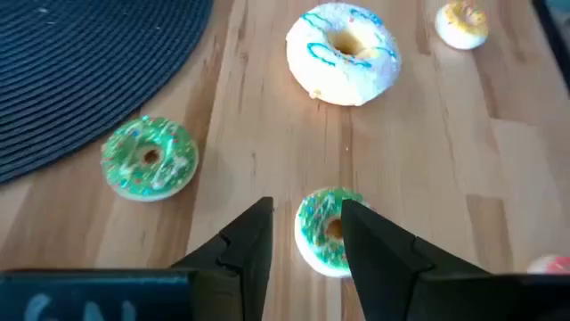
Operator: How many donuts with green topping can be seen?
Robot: Two donuts
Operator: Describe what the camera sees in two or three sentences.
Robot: Several toy-like or decorated donuts are spread out on a wooden surface, with a dark woven mat in the upper left. A black gripper reaches in from the bottom edge, with its jaws around or just above one of the donuts.
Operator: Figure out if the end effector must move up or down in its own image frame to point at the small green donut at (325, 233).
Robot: Direction: down.
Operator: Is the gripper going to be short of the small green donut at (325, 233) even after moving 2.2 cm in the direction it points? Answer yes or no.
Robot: yes
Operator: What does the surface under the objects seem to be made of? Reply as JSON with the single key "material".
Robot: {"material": "wood"}
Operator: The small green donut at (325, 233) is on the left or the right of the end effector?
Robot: Should be right.
